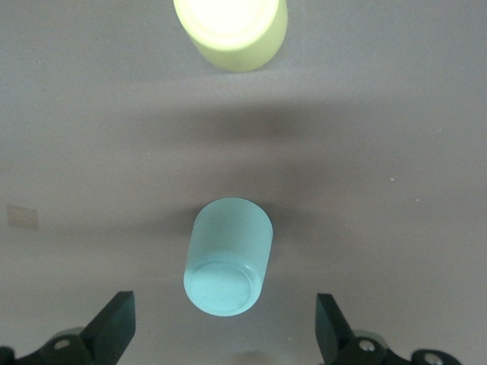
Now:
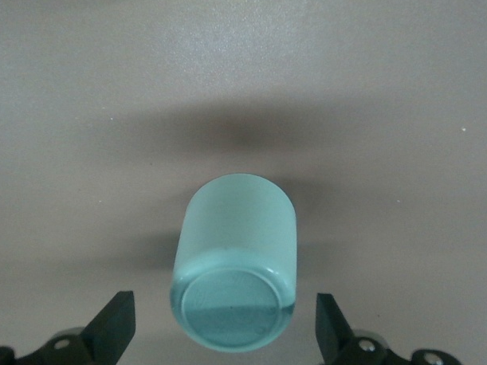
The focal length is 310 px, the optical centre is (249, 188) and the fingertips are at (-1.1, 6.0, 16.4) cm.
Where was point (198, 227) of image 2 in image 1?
[203, 235]
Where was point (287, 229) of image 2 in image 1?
[263, 241]
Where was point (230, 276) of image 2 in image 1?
[222, 268]
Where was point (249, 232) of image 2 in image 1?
[237, 242]
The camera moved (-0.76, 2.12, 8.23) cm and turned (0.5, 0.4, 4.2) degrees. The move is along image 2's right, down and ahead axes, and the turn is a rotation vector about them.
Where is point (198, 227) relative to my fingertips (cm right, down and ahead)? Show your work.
In image 1: (203, 235)
Lens distortion: small
Corrected for the turn = (203, 235) rotated by (-0.5, -0.4, -4.2) degrees = (204, 241)
Disparity in y = 241 - 227 = 14 px
Pixels from centre = 241 - 188 = 53 px
Depth = (focal length * move down - pixels from centre * move ahead) / disparity = (310 * 2.12 - 53 * 8.23) / 14 = (657.2 - 436.19) / 14 = 221.01 / 14 = 15.8 cm
Right of the camera = (x - centre x) * depth / focal length = (198 - 249) * 15.8 / 310 = -2.6 cm
Down from the camera = (y - centre y) * depth / focal length = (227 - 188) * 15.8 / 310 = 2.0 cm
From the fingertips = (right, down, depth) - fingertips = (-2.6, 2.0, 15.8) - (-1.1, 6.0, 16.4) = (-1.5, -4.0, -0.6) cm
Is that point where the fingertips would close? no
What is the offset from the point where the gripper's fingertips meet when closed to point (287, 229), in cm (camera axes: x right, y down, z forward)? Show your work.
In image 1: (263, 241)
Lens distortion: small
Corrected for the turn = (263, 241) rotated by (-0.5, -0.4, -4.2) degrees = (265, 243)
Disparity in x = 265 - 287 = -22 px
Pixels from centre = 265 - 249 = 16 px
Depth = (focal length * move right - pixels from centre * move ahead) / disparity = (310 * (-0.76) - 16 * 8.23) / (-22) = (-235.6 - 131.68) / (-22) = -367.28 / (-22) = 16.7 cm
Right of the camera = (x - centre x) * depth / focal length = (287 - 249) * 16.7 / 310 = 2.0 cm
Down from the camera = (y - centre y) * depth / focal length = (229 - 188) * 16.7 / 310 = 2.2 cm
From the fingertips = (right, down, depth) - fingertips = (2.0, 2.2, 16.7) - (-1.1, 6.0, 16.4) = (3.1, -3.8, 0.3) cm
Is that point where the fingertips would close? no
